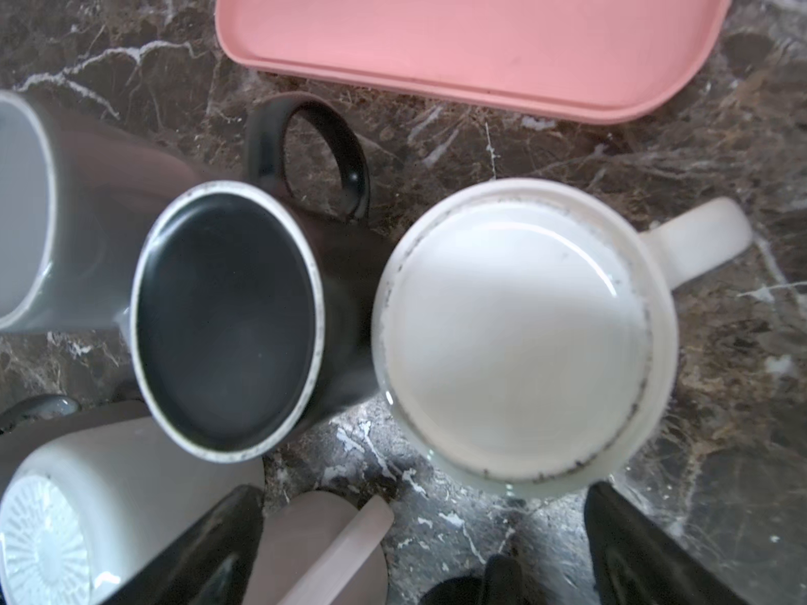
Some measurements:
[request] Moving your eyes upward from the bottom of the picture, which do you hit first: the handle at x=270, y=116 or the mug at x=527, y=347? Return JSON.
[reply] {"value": "the mug"}
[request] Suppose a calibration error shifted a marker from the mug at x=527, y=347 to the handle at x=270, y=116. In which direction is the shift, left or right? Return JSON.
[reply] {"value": "left"}
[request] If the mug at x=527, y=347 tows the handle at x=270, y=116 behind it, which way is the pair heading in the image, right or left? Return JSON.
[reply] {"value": "right"}
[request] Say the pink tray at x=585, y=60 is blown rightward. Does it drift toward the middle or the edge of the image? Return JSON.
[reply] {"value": "the edge"}
